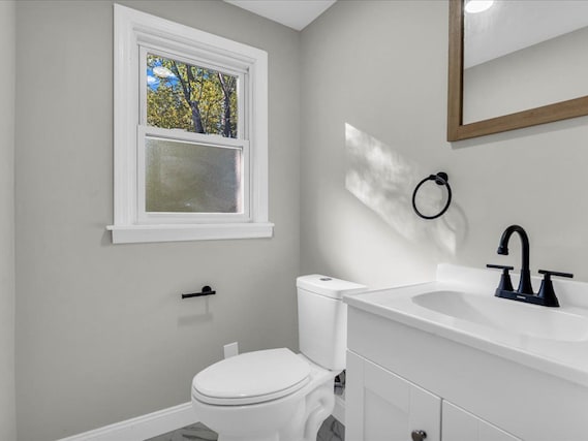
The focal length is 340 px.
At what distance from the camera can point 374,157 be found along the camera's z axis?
167 cm

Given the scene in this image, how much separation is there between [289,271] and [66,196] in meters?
1.28

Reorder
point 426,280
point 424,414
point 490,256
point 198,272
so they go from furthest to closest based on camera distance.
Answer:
point 198,272 > point 426,280 > point 490,256 > point 424,414

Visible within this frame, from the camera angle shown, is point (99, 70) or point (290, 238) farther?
point (290, 238)

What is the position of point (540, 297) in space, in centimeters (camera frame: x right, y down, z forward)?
(74, 23, 97)

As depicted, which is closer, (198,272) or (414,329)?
(414,329)

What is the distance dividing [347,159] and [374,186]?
263 mm

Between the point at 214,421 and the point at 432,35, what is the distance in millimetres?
1768

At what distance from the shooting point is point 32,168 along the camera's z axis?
1500 mm

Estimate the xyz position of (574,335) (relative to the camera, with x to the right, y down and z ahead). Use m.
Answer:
(0.76, 0.31, 0.87)

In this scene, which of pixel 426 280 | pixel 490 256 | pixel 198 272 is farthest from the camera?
pixel 198 272

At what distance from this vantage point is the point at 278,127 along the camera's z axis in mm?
2166

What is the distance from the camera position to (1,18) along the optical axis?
44.9 inches

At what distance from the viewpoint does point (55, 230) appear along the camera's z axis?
5.08 feet

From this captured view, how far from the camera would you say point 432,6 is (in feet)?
4.54

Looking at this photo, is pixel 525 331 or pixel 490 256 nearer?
pixel 525 331

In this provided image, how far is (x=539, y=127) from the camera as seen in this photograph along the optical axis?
106 cm

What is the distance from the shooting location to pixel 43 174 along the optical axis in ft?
5.01

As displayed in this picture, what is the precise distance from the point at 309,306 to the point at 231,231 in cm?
62

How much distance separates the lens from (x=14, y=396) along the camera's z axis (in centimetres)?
146

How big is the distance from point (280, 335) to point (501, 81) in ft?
5.91

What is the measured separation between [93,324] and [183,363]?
0.50 m

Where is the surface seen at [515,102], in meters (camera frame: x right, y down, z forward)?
(0.76, -0.40, 1.12)
